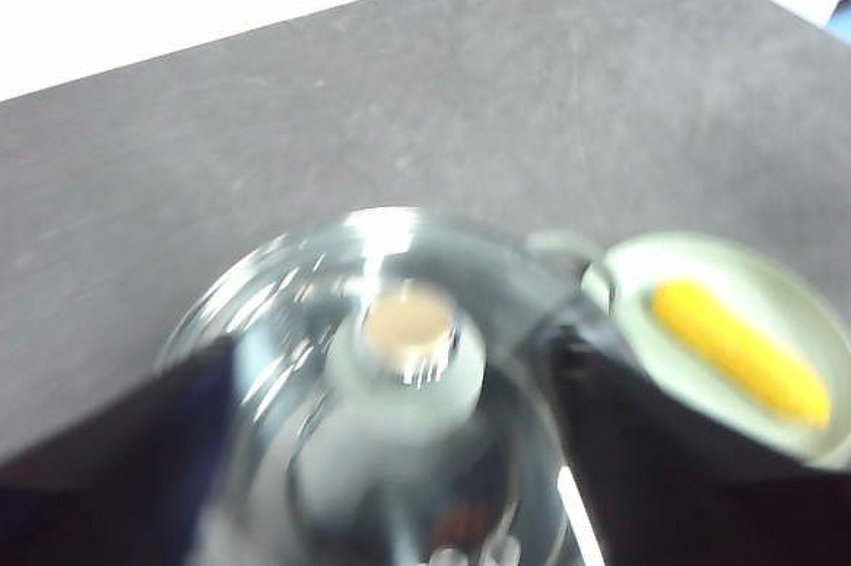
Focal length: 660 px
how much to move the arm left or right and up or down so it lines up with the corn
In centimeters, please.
26.2 centimetres to the right, then 19.0 centimetres down

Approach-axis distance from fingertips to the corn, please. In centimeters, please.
around 27.0 centimetres

